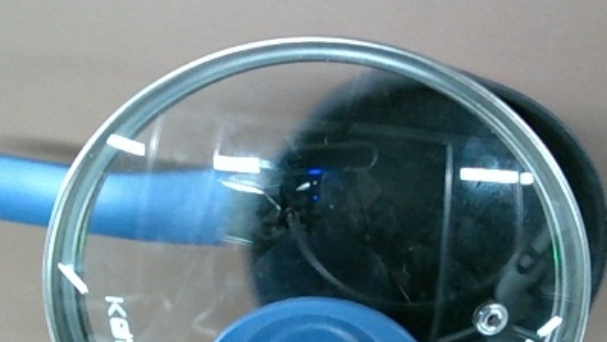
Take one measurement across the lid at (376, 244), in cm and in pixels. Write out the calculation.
Real span ~ 16.6 cm
Edges: (48, 241), (588, 247)
Apparent span = sqrt((588 - 48)**2 + (247 - 241)**2) = 540 px
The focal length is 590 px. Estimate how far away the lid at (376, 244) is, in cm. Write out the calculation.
Distance = focal length * real span / apparent span = 590 * 16.6 / 540 = 18.1 cm
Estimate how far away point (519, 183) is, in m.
0.184
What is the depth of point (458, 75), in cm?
18.1
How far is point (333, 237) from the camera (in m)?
0.195
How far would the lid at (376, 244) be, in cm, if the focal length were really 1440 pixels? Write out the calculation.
Distance = focal length * real span / apparent span = 1440 * 16.6 / 540 = 44.3 cm
